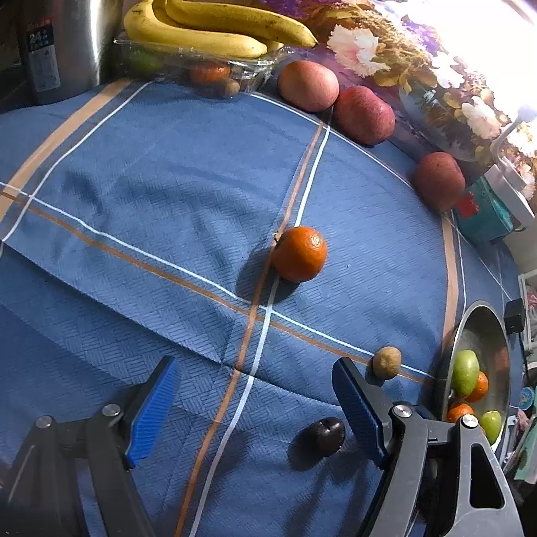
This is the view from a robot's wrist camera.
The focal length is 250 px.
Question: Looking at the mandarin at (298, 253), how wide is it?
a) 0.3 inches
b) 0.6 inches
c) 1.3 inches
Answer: c

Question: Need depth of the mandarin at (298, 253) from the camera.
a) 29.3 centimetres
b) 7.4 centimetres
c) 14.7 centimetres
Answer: c

